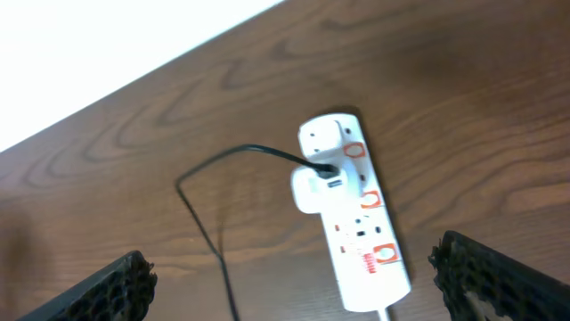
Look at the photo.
Am I, at my fingertips, closer than 30 centimetres to the white adapter?
Answer: Yes
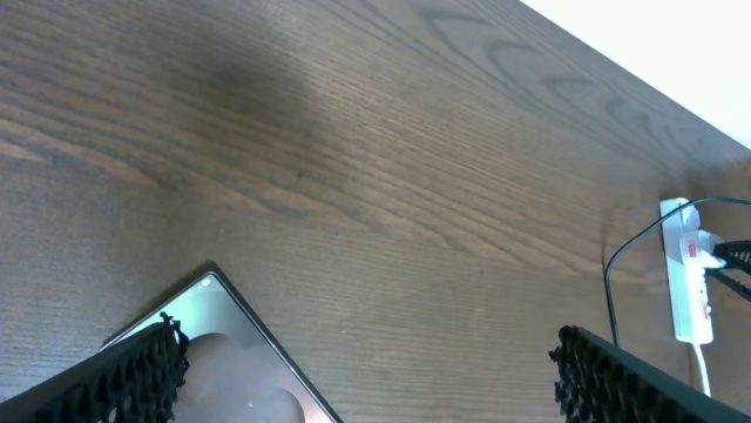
Am I, at my fingertips, closer than 10 centimetres to the phone?
Answer: No
